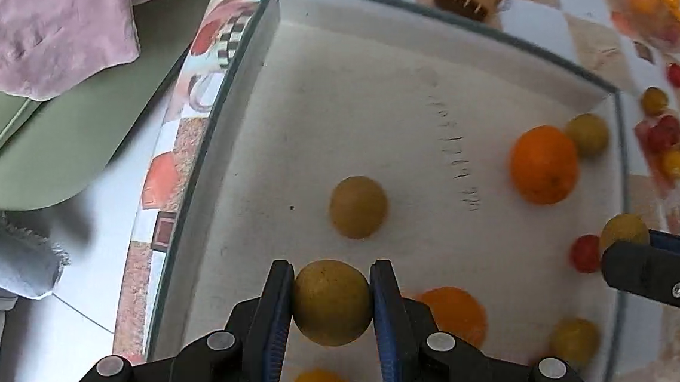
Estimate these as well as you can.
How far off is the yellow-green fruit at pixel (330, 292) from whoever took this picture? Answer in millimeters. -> 104 mm.
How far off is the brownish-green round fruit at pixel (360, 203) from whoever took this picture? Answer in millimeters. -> 144 mm.
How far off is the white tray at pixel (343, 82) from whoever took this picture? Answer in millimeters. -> 184 mm.
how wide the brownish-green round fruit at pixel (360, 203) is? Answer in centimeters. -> 2.5 cm.
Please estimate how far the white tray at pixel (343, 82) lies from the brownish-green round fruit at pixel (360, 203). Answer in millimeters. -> 71 mm.
